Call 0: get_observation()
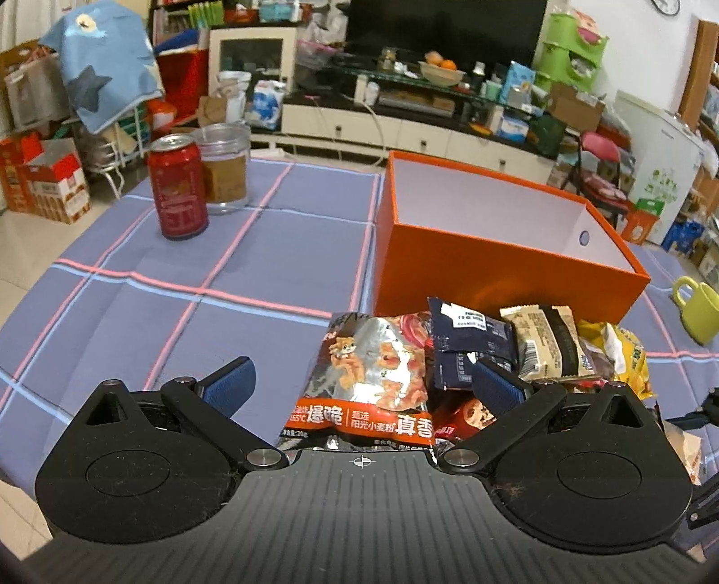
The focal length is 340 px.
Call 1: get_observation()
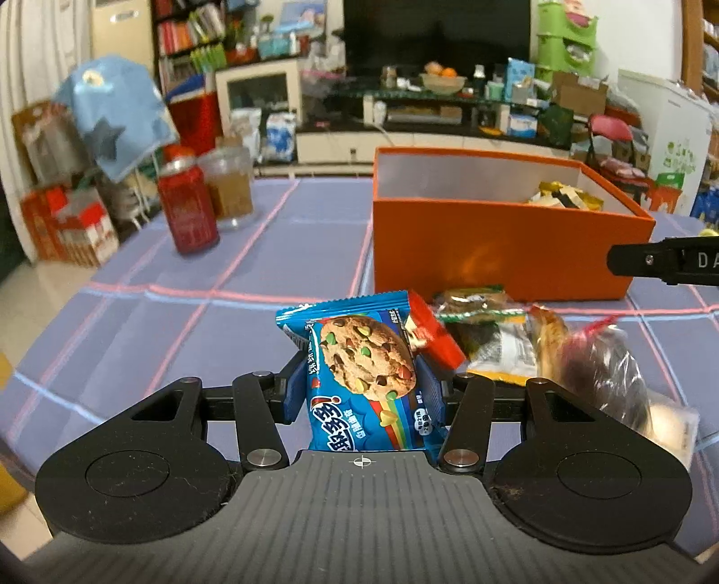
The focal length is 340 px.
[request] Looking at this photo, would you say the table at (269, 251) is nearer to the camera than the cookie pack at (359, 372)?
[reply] no
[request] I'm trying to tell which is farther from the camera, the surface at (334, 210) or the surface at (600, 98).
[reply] surface at (600, 98)
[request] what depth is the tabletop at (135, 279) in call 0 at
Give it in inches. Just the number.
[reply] 11.7
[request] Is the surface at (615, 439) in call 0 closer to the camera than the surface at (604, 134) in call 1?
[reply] yes
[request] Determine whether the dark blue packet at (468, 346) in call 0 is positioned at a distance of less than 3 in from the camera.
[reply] no
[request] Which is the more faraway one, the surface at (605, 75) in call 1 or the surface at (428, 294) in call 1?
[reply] surface at (605, 75) in call 1
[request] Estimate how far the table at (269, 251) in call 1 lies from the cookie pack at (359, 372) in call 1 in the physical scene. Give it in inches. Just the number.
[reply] 11.6
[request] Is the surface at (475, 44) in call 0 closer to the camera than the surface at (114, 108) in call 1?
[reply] no
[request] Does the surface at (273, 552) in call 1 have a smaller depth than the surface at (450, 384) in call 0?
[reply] yes
